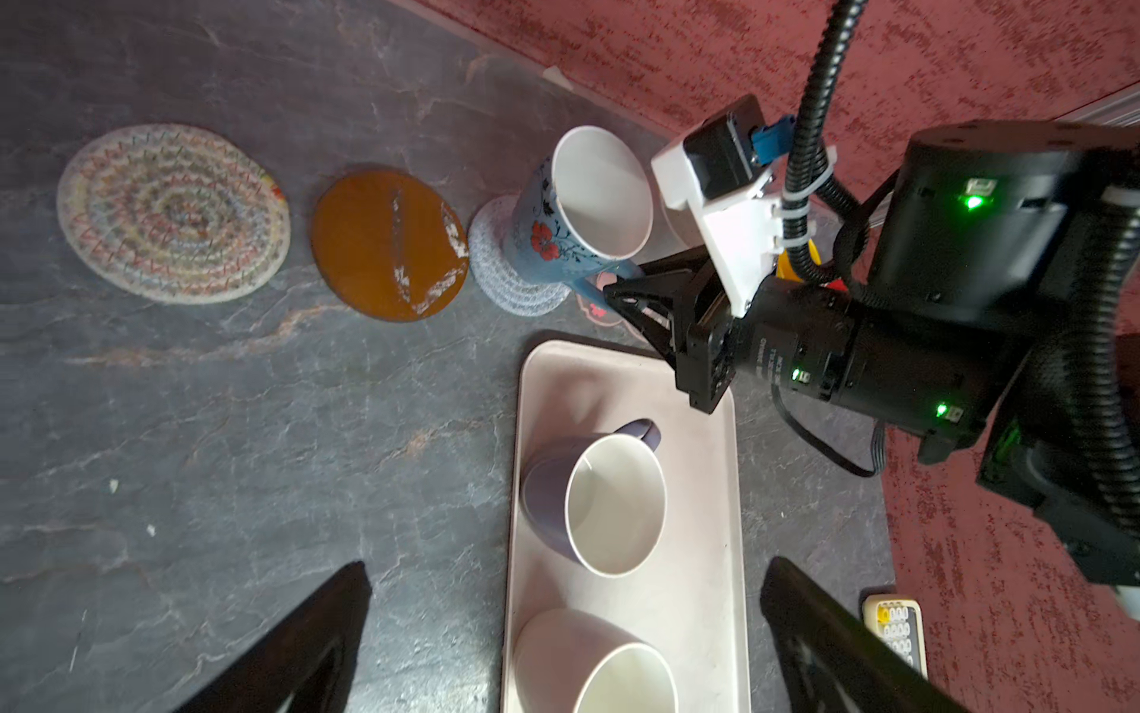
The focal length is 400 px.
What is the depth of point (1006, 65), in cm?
44.8
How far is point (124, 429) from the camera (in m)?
0.220
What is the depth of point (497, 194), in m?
0.365
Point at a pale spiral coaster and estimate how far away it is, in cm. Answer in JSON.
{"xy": [493, 278], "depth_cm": 34.1}
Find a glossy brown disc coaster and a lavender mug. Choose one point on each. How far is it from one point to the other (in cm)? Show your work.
Glossy brown disc coaster: pixel (382, 246), depth ≈ 29.4 cm
Lavender mug: pixel (550, 493), depth ≈ 27.1 cm
Gap in the image plane ≈ 20.4 cm
Depth gap = 29.4 - 27.1 = 2.3 cm
Total distance = sqrt(gap in the image plane^2 + depth gap^2) = sqrt(20.4^2 + 2.3^2) = 20.5 cm
